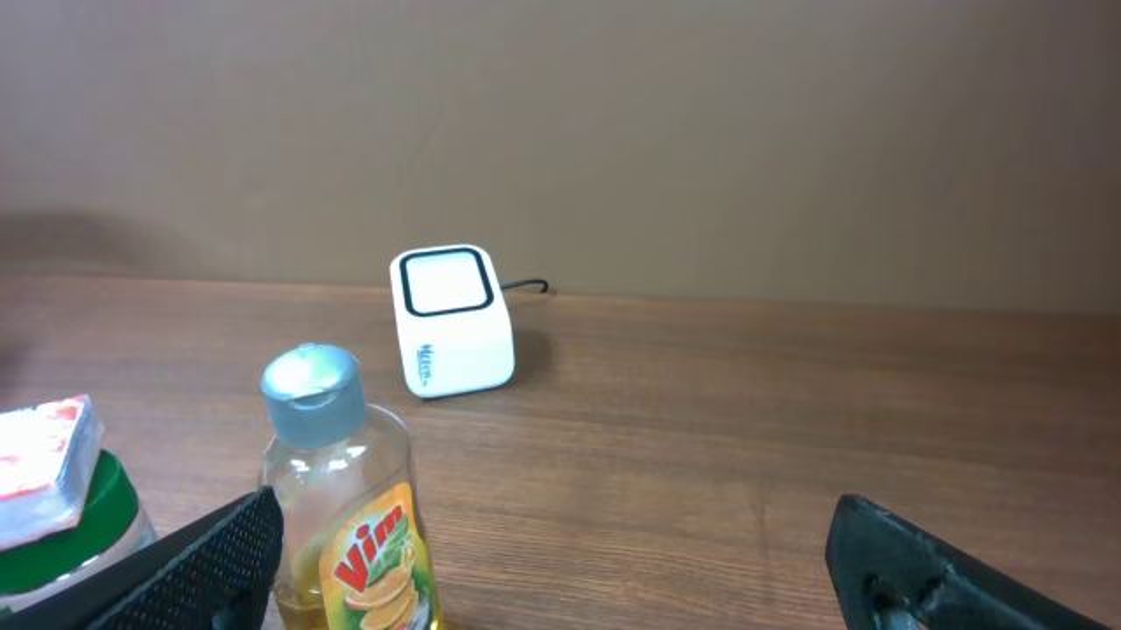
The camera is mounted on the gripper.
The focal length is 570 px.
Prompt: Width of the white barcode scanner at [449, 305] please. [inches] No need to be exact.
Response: 3 inches

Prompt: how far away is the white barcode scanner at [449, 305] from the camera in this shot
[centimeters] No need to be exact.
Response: 46 centimeters

